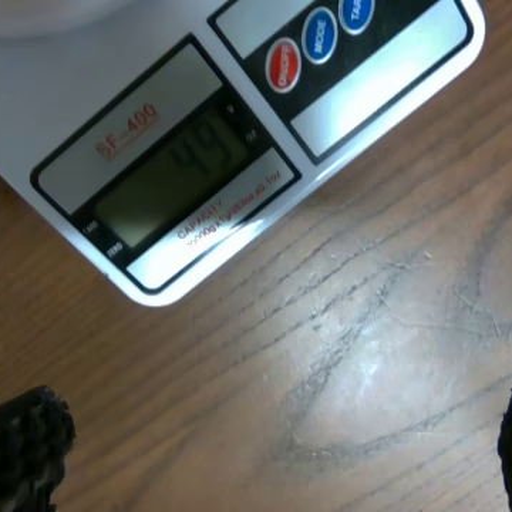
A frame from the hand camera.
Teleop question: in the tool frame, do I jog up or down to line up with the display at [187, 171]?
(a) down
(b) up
(b) up
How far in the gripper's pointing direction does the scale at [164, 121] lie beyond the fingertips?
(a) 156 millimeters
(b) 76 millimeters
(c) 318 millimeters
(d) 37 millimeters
(b) 76 millimeters
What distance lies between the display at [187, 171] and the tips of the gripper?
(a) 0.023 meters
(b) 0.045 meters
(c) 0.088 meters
(c) 0.088 meters
